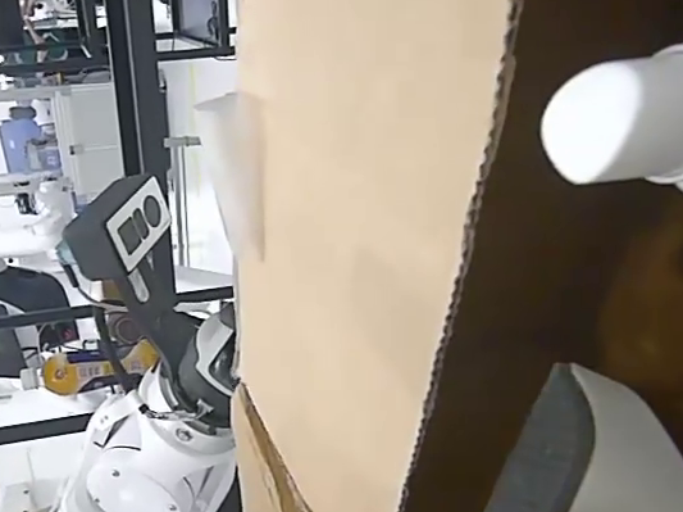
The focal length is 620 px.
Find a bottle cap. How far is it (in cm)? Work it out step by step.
Location: (640, 116)
Edges: (623, 60), (648, 177)
Apparent size = √((648 - 623)² + (177 - 60)²) = 120 px
Real size ≈ 1.5 cm
Distance = focal length × real size / apparent size = 620 × 1.5 / 120 = 7.8 cm
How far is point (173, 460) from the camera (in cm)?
40.0
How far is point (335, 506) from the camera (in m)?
0.186
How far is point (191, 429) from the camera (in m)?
0.382
